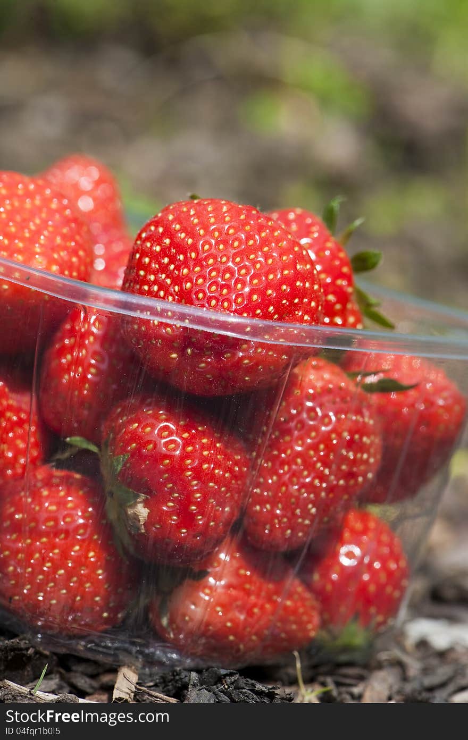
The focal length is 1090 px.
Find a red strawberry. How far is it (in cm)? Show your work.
Location: (222, 283)
Edge pixels: (218, 200), (220, 393)
Size in pixels = √((220 - 218)² + (393 - 200)²) = 193 px
True size ≈ 3.6 cm
Depth = focal length × true size / size in pixels = 1090 × 3.6 / 193 = 20.3 cm
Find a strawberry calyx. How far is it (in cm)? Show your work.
Location: (356, 262)
Edge pixels: (332, 198), (384, 327)
Size in pixels = √((384 - 332)² + (327 - 198)²) = 139 px
True size ≈ 3.1 cm
Depth = focal length × true size / size in pixels = 1090 × 3.1 / 139 = 24.3 cm
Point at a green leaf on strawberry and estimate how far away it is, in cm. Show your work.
Location: (385, 385)
Edge pixels: (359, 385), (415, 385)
Size in pixels = 415 - 359 = 56 px
True size ≈ 1.2 cm
Depth = focal length × true size / size in pixels = 1090 × 1.2 / 56 = 23.4 cm
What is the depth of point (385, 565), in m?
0.249
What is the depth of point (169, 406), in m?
0.208
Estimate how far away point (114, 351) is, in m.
0.212
